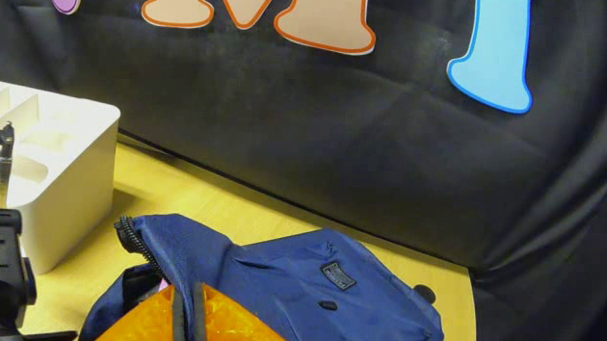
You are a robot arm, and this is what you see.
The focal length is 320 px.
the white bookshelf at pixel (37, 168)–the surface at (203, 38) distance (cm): 33.9
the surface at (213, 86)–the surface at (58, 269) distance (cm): 40.2
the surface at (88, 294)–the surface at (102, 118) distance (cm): 28.9
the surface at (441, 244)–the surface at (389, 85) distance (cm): 36.4
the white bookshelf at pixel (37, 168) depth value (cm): 29.9
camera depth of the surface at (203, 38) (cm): 42.5
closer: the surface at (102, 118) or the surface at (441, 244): surface at (102, 118)
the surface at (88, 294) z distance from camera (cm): 28.6
